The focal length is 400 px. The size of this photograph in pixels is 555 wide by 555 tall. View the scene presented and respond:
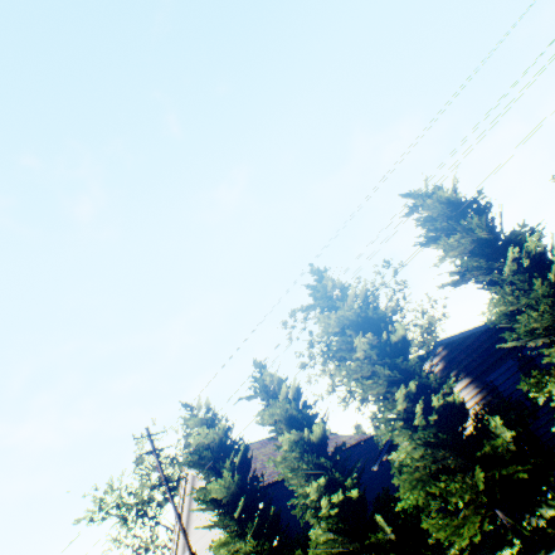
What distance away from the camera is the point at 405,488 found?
15296 millimetres

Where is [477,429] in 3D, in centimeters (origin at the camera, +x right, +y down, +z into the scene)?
(732, 550, 1573)

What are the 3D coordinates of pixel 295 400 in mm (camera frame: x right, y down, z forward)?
(799, 5748, 19821)

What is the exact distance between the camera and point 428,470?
1484 centimetres

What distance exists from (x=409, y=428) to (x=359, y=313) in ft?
14.1

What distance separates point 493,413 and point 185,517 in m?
24.2

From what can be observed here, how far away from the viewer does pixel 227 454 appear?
22.0 m

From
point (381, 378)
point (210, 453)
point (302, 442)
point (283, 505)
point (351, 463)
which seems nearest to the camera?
point (381, 378)

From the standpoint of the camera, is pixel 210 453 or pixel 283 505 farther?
pixel 283 505

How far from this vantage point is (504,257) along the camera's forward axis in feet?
45.9

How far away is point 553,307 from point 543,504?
18.1 feet

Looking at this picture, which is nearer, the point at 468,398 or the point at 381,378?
the point at 381,378

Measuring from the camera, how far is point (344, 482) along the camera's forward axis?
1736 centimetres

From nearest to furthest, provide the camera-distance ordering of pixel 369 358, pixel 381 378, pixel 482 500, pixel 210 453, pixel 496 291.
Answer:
pixel 482 500, pixel 496 291, pixel 381 378, pixel 369 358, pixel 210 453

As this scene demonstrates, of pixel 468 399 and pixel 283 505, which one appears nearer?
pixel 468 399

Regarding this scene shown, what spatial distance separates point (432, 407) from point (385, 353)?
2455 mm

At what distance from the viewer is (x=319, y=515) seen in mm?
16841

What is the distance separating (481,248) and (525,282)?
5.89 feet

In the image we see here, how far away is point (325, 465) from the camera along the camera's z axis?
17374 millimetres

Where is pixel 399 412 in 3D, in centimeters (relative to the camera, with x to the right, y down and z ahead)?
(430, 469, 1502)

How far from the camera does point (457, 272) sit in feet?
49.6

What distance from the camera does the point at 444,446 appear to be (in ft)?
46.5

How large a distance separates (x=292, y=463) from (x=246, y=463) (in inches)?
182
